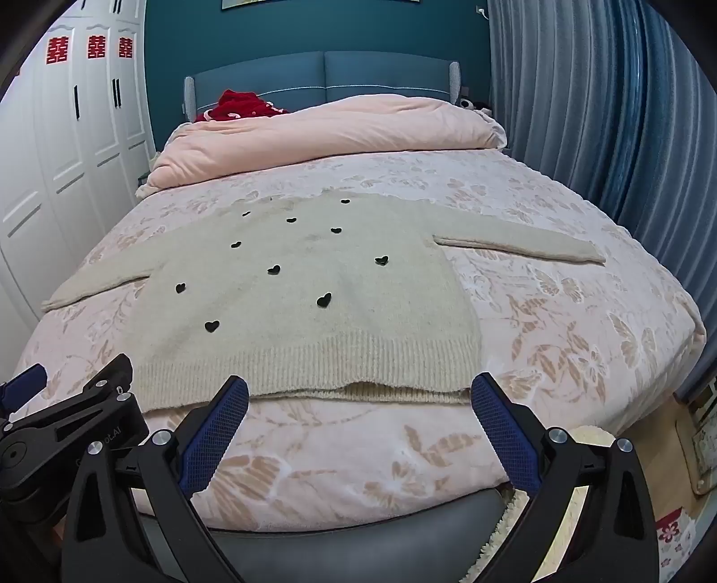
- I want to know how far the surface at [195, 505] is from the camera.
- 0.169m
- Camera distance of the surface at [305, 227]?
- 0.500m
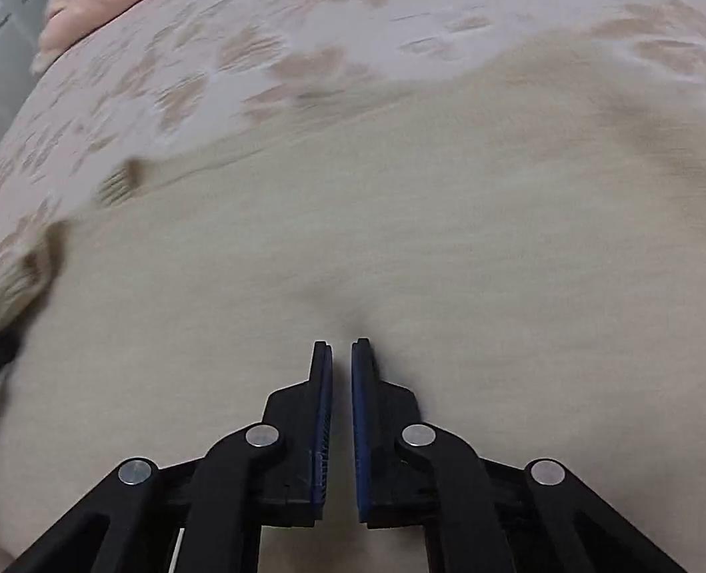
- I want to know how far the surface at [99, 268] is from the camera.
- 0.220m
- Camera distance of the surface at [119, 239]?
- 0.223m
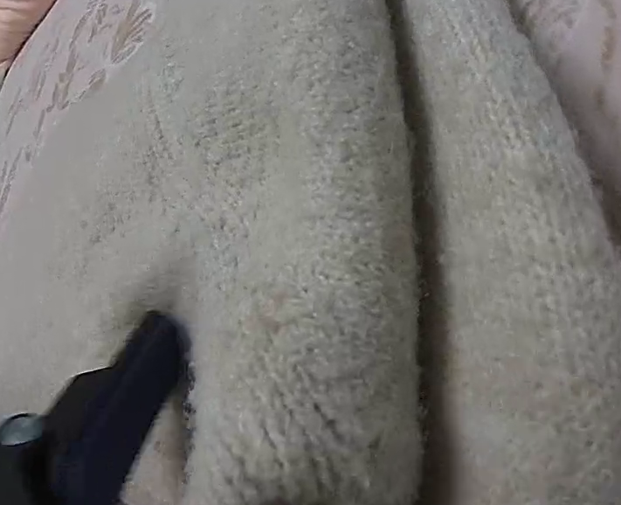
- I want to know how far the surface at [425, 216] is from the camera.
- 0.096m
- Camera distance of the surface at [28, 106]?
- 0.675m
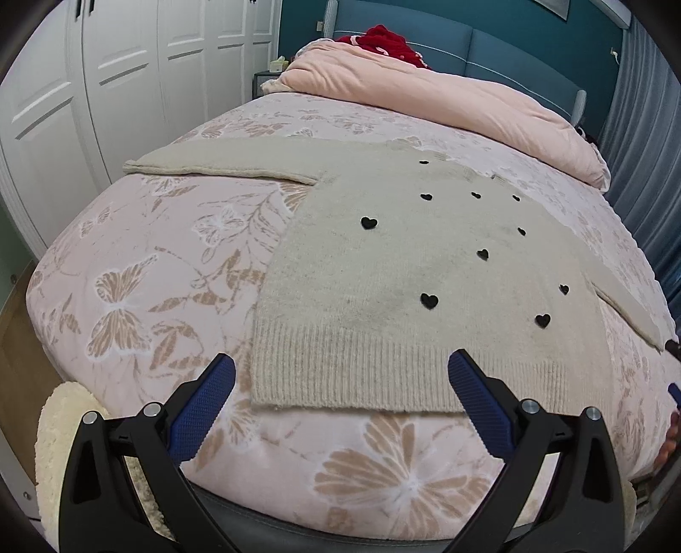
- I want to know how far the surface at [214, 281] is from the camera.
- 0.241m
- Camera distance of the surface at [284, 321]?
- 0.211m
